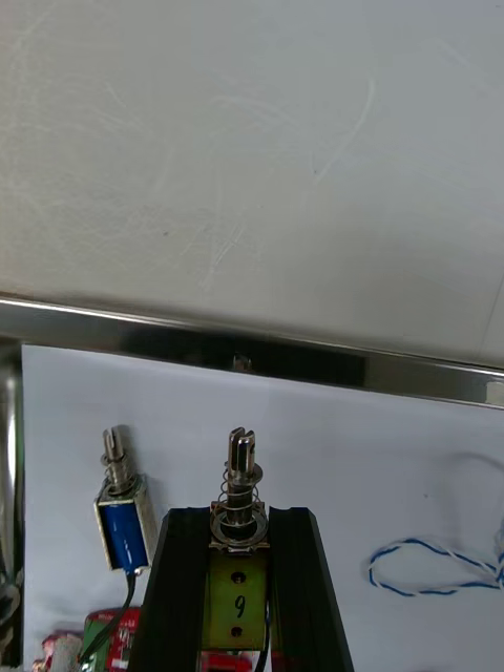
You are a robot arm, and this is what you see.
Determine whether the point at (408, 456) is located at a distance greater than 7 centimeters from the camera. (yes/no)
yes
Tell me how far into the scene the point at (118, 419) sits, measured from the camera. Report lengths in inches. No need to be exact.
6 inches
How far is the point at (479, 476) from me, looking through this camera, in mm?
153 millimeters
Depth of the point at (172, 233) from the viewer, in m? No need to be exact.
0.13 meters
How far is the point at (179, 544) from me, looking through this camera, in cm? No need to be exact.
9 centimeters
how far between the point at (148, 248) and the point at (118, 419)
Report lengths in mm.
60 millimeters
